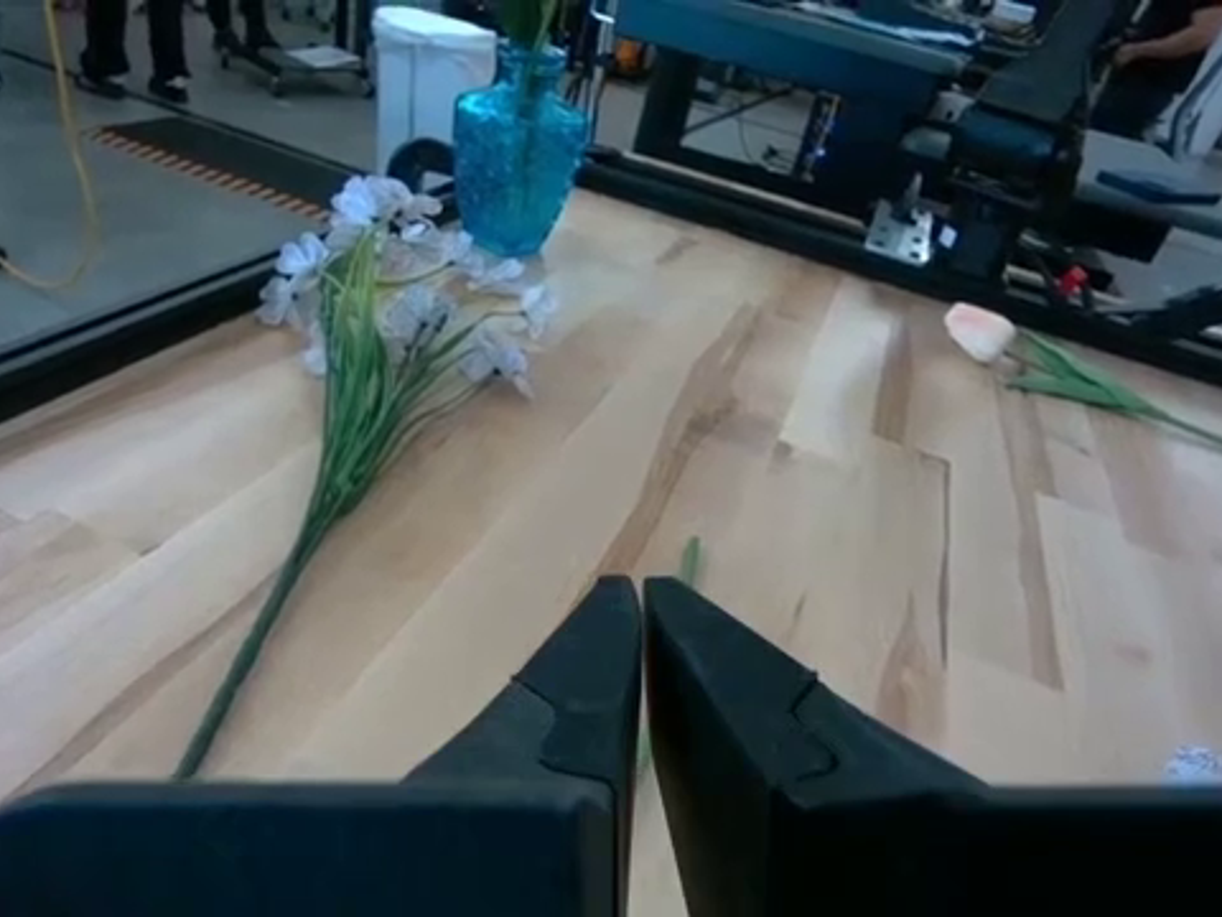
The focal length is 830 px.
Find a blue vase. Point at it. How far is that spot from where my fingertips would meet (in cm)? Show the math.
Where the fingertips would meet: at (643, 610), depth: about 11.0 cm
Blue vase: at (518, 126), depth: about 51.5 cm
Forward = object depth - fingertip depth = 51.5 - 11.0 = 40.5 cm
Right of the fingertips: about -4.1 cm
Down from the fingertips: about -23.2 cm
Distance = sqrt(forward^2 + right^2 + down^2) = sqrt(40.5^2 + (-4.1)^2 + (-23.2)^2) = 46.9 cm
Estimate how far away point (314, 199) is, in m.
3.04
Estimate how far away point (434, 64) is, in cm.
295.8
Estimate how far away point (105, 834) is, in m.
0.04
